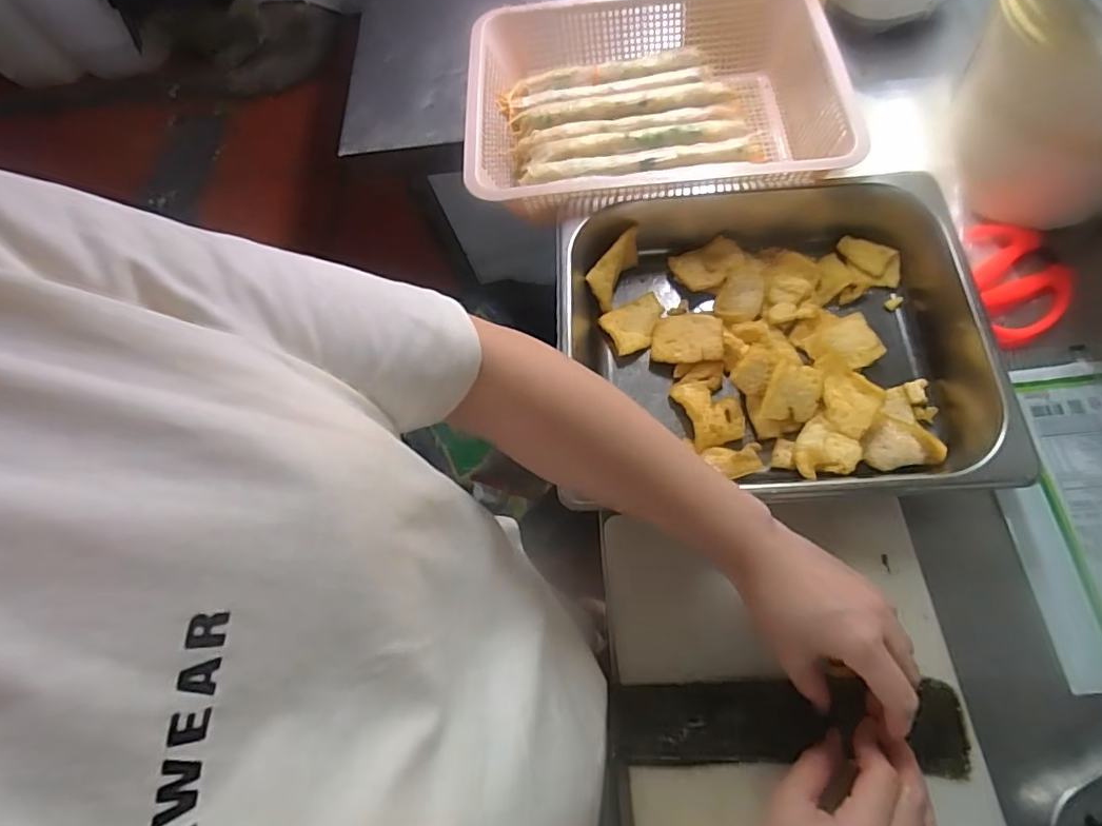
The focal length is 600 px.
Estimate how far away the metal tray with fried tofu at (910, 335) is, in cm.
47.8
